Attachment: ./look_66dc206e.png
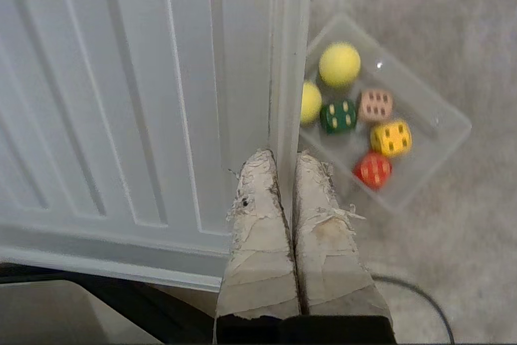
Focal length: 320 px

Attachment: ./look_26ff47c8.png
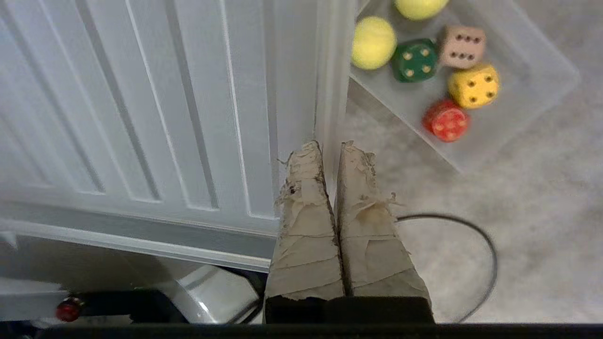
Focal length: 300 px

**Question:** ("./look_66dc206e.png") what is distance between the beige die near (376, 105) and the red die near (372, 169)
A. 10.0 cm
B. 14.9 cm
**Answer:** A

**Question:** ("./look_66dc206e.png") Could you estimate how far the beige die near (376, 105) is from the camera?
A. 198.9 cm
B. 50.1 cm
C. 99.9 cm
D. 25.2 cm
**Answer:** B

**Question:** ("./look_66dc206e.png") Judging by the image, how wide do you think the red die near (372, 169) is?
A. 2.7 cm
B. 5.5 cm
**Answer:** B

